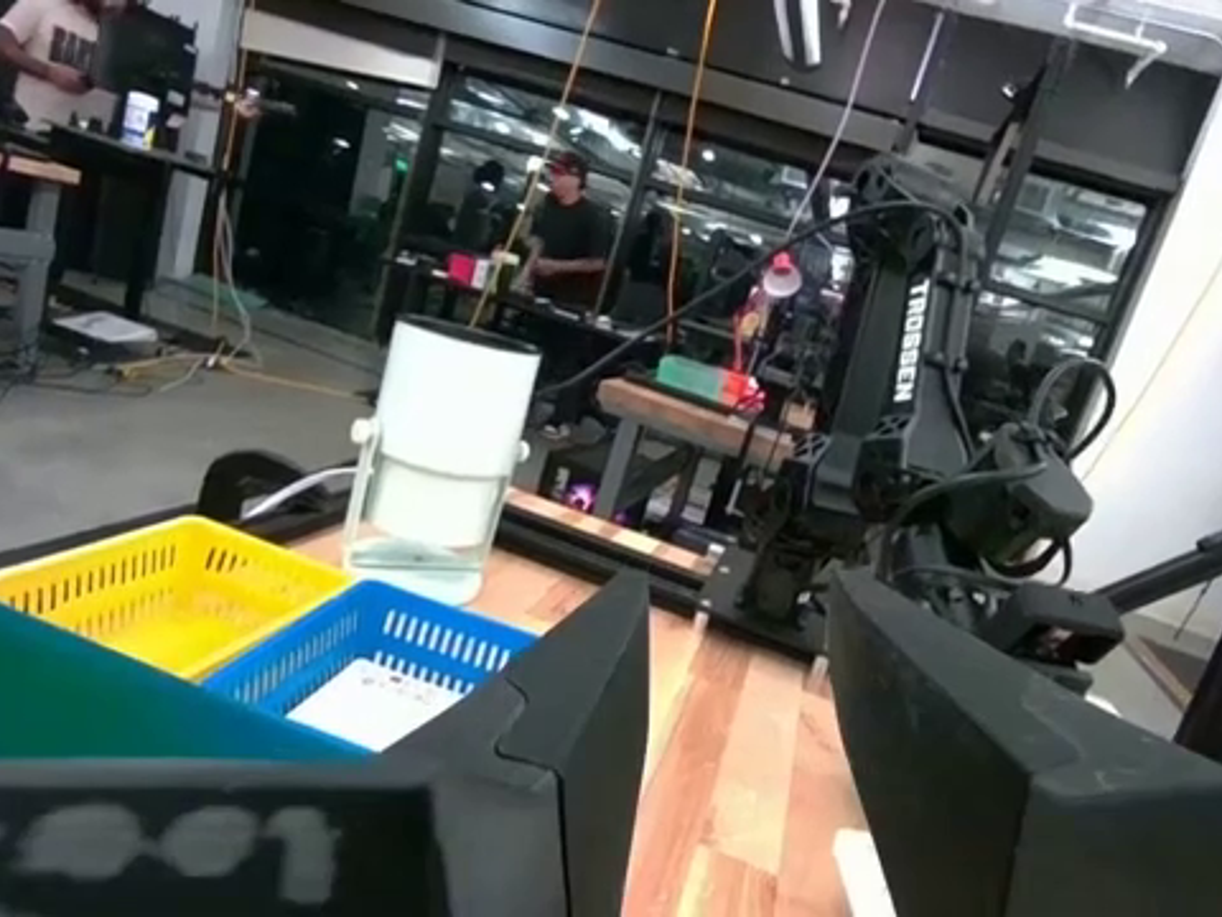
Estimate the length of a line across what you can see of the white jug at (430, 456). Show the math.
Actual size ≈ 11.9 cm
Endpoints: (353, 432), (511, 481)
Apparent size = √((511 - 353)² + (481 - 432)²) = 165 px
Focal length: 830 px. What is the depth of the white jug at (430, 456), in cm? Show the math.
Distance = focal length × actual size / apparent size = 830 × 11.9 / 165 = 59.9 cm
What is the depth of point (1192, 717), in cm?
67.4
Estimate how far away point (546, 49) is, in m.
4.814
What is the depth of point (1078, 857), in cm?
5.4
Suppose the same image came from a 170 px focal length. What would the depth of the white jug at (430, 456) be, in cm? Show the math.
Distance = focal length × actual size / apparent size = 170 × 11.9 / 165 = 12.3 cm
